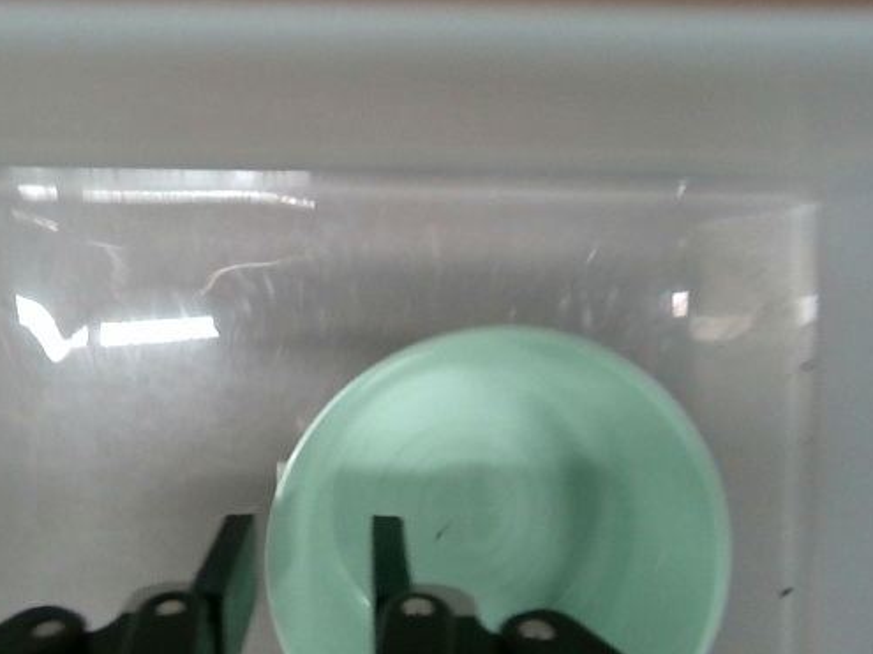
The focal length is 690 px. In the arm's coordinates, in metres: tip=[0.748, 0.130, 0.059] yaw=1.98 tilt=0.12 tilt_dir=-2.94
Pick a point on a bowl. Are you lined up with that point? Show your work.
Bowl: pixel (542, 494)
Spot straight below the gripper: (316, 526)
Gap right in the picture: about 0.074 m
Gap up in the picture: about 0.006 m
Picture right, in the arm's axes = (cos(yaw), sin(yaw)) = (cos(1.98), sin(1.98)) = (-0.398, 0.917)
Picture up, in the arm's axes = (-sin(yaw), cos(yaw)) = (-0.917, -0.398)
Move = gap right * picture right + gap up * picture up = 0.074 * (-0.398, 0.917) + 0.006 * (-0.917, -0.398) = (-0.035, 0.065) m
Target = tip + move = (0.748, 0.130) + (-0.035, 0.065) = (0.713, 0.195) m
Length of the move = sqrt((-0.035)^2 + 0.065^2) = 0.074 m
Lined up (within 0.02 m)? 0.074 >= 0.02, so no
